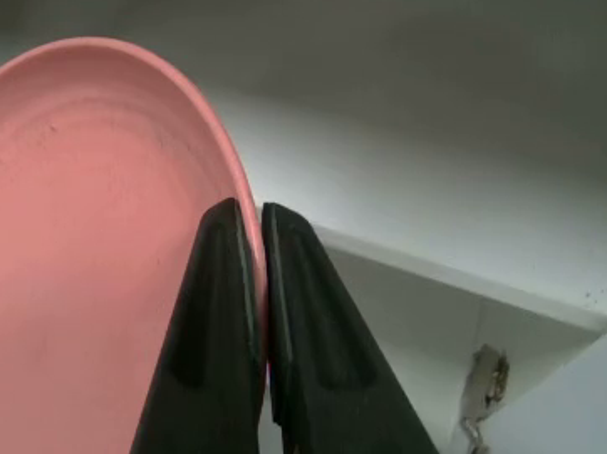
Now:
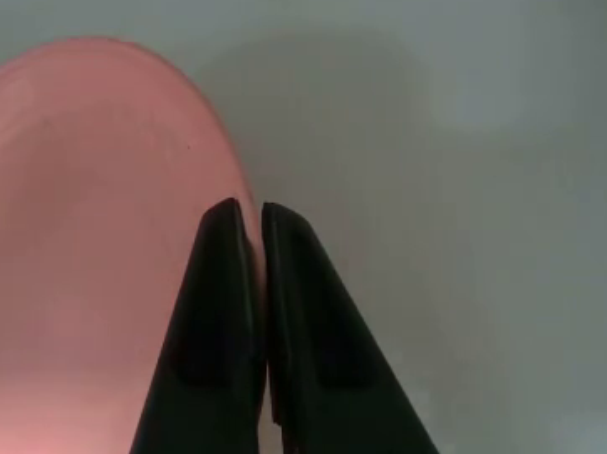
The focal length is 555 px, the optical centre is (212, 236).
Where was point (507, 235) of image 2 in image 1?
[509, 95]
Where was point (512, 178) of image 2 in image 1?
[523, 70]
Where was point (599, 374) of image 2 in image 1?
[522, 155]
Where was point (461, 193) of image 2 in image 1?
[496, 70]
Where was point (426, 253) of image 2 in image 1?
[468, 92]
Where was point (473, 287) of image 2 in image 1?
[484, 112]
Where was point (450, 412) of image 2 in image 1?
[455, 154]
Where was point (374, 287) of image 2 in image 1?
[437, 99]
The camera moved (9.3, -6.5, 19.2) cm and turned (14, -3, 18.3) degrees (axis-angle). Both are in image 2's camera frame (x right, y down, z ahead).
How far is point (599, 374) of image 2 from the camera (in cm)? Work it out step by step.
Match in image 1: (522, 155)
Lens distortion: small
Without the rotation = (522, 155) rotated by (-14, 3, -18.3) degrees = (532, 190)
Parallax in y = 190 - 374 = -184 px
Pixels from centre = 190 - 236 = -46 px
Depth = (focal length * move down - pixels from centre * move ahead) / parallax = (555 * (-6.5) - (-46) * 19.2) / (-184) = (-3607.5 - (-883.2)) / (-184) = -2724.3 / (-184) = 14.8 cm
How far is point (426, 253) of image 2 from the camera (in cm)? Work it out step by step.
Match in image 1: (468, 92)
Lens distortion: small
Without the rotation = (468, 92) rotated by (-14, 3, -18.3) degrees = (454, 152)
Parallax in y = 152 - 253 = -101 px
Pixels from centre = 152 - 236 = -84 px
Depth = (focal length * move down - pixels from centre * move ahead) / parallax = (555 * (-6.5) - (-84) * 19.2) / (-101) = (-3607.5 - (-1612.8)) / (-101) = -1994.7 / (-101) = 19.7 cm
